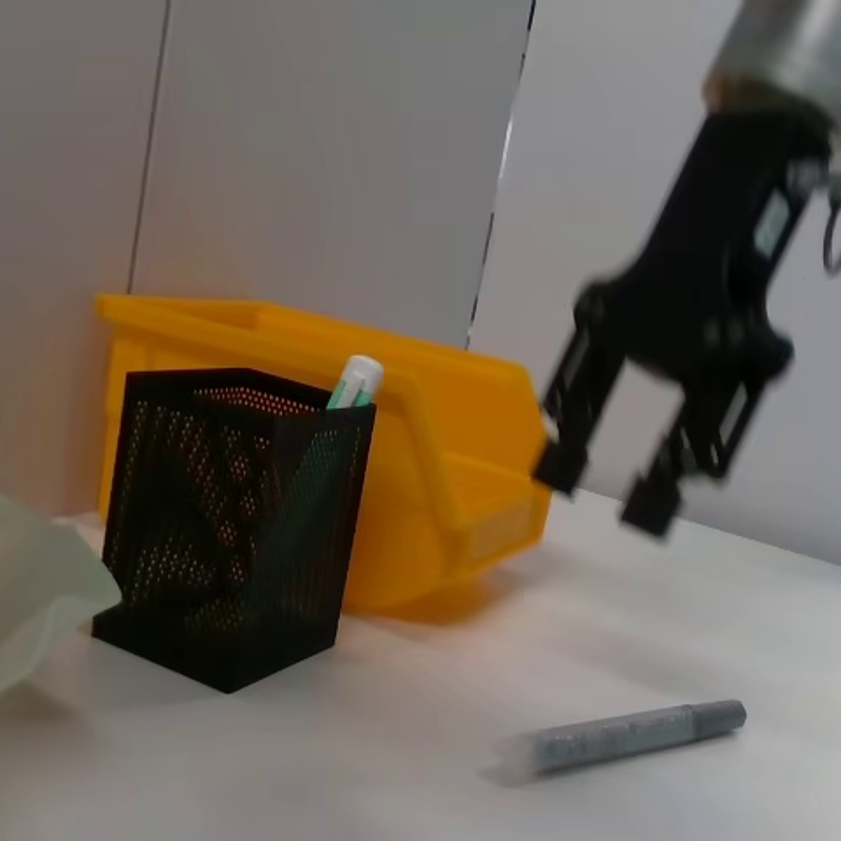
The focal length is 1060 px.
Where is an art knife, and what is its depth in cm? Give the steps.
Location: (621, 740)
Edge pixels: (618, 717), (627, 758)
Span in the image = sqrt((627 - 618)^2 + (758 - 717)^2) = 42 px
Real span ≈ 1.6 cm
Depth = focal length * real span / span in the image = 1060 * 1.6 / 42 = 40.4 cm
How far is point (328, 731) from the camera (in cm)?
39.4
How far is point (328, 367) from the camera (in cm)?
49.4
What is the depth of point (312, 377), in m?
0.499
